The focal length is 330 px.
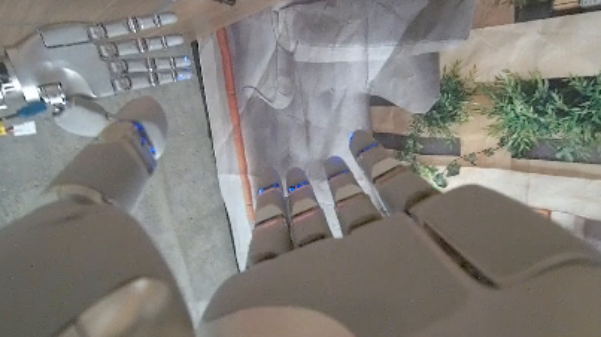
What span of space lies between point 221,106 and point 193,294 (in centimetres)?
55.3

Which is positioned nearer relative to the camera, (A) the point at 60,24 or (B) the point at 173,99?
(A) the point at 60,24

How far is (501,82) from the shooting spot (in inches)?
19.41

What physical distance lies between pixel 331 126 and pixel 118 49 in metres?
0.450

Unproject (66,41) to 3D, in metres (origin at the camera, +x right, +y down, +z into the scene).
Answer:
(-0.273, -0.137, 0.388)

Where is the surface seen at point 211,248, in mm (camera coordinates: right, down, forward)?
(-291, 239, 1105)

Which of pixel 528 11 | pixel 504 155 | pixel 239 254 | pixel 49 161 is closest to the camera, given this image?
pixel 528 11

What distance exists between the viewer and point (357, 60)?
0.673 metres

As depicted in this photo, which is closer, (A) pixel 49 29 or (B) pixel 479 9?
(A) pixel 49 29

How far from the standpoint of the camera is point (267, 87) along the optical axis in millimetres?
839

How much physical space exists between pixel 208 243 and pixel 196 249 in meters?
0.042

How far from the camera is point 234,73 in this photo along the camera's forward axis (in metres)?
0.924

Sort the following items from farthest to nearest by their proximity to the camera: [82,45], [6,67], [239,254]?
[239,254], [82,45], [6,67]

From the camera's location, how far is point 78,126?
40.9cm

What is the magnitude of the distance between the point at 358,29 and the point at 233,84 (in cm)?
42.1

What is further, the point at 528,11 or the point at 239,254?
the point at 239,254

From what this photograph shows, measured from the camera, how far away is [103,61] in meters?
0.419

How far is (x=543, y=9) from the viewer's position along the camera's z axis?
0.441 meters

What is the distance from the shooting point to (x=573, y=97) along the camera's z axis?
0.450 metres

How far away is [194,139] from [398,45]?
689 mm

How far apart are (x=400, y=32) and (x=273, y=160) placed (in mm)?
439

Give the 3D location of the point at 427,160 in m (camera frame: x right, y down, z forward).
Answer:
(0.229, -0.014, 0.600)

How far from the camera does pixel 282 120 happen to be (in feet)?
2.746
